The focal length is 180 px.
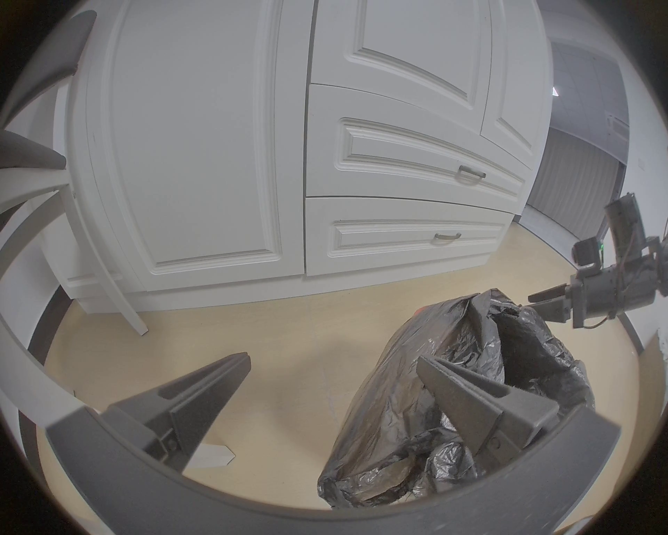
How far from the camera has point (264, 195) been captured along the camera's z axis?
0.281m

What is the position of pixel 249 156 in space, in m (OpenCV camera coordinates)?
(-0.129, -0.173, 0.235)

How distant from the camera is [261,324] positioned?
1.286 feet

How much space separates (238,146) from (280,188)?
0.315ft

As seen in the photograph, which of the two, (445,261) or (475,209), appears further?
(445,261)

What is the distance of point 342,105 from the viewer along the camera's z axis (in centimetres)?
21.9

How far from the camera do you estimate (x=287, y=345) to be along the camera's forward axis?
14.13 inches

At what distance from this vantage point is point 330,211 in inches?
13.12

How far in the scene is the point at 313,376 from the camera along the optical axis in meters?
0.312

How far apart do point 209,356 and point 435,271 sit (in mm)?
688

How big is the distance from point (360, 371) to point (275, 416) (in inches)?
7.12

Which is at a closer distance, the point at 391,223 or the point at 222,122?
the point at 222,122

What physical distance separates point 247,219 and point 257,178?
77 mm

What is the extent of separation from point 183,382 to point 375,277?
482mm

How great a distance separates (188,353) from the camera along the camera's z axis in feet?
1.001

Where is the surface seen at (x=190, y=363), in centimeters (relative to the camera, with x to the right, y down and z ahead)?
(-30.0, 20.1, 28.9)

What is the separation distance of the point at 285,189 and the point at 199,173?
14.6cm

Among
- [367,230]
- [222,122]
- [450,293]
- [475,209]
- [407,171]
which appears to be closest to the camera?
[222,122]

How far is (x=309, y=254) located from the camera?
0.381 m

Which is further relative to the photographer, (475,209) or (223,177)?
(475,209)

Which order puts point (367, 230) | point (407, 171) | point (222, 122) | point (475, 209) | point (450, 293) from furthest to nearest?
point (450, 293) > point (475, 209) > point (367, 230) > point (407, 171) > point (222, 122)

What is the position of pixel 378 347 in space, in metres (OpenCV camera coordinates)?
(0.102, 0.174, 0.373)

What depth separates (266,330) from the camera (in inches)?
15.08
